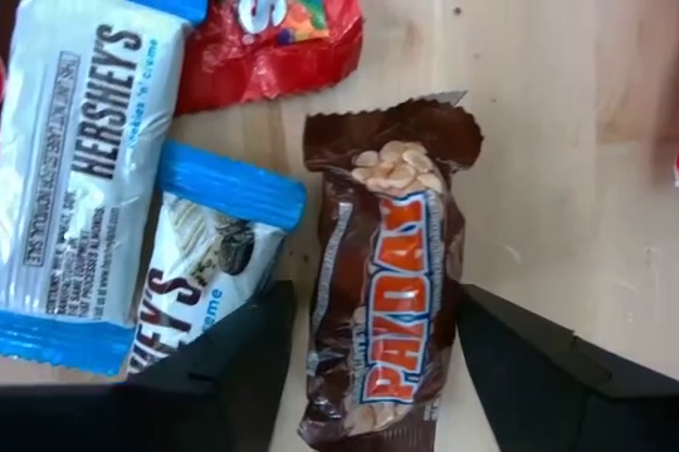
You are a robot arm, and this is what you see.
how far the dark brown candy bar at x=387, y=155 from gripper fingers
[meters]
That's about 0.043 m.
